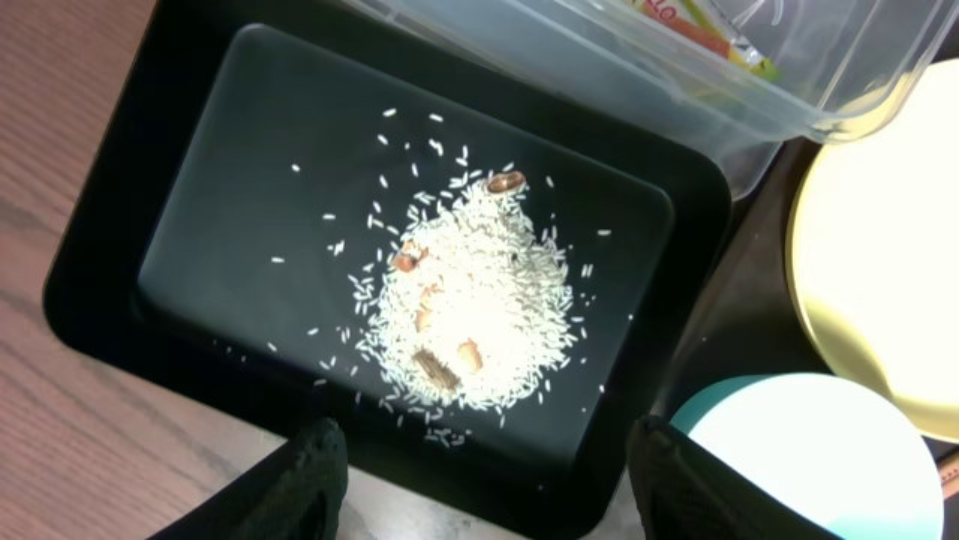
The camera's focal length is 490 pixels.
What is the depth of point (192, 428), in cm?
25.7
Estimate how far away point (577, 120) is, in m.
0.223
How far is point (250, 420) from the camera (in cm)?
21.8
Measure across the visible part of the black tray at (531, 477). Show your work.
Actual size ≈ 26.8 cm
Edge pixels: (105, 140), (664, 365)
Size in the image = √((664 - 105)² + (365 - 140)²) = 603 px
